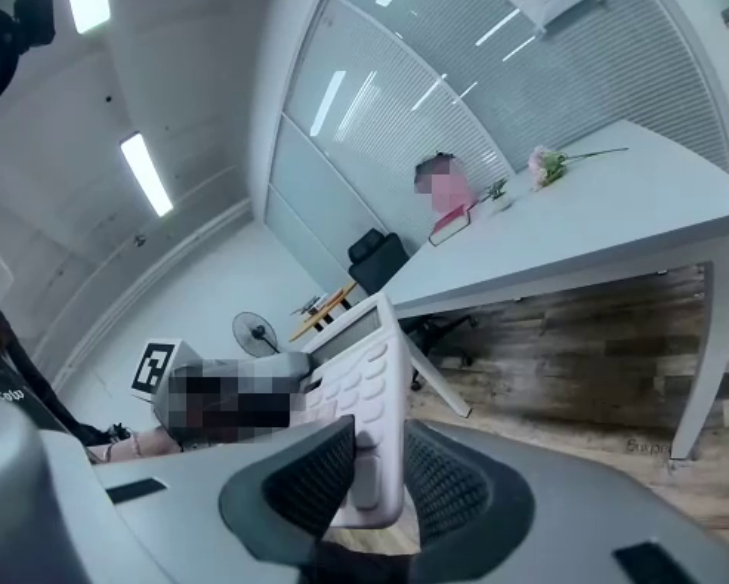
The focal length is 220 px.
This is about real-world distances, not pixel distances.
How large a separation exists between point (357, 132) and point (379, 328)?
187.1 centimetres

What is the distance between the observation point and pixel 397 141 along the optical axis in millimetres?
1395

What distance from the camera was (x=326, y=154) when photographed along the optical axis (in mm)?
1890

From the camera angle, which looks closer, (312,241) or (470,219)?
(470,219)

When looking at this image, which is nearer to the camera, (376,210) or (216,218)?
(376,210)

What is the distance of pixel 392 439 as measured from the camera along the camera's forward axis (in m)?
0.093

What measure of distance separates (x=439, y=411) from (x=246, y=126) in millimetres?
3521

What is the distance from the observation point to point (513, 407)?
2.756 feet

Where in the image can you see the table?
(596, 215)

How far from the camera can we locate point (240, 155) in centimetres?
282.5

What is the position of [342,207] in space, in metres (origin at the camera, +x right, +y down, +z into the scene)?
(-0.232, -0.871, 2.251)

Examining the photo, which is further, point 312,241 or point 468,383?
point 312,241

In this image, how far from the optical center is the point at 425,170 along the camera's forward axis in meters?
1.141

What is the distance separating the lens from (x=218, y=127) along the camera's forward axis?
2.439 metres

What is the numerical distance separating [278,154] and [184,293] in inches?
109.05

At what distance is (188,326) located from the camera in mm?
3209

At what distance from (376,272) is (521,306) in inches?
46.63

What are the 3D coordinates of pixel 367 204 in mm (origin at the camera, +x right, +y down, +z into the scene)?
(22, -802, 1995)
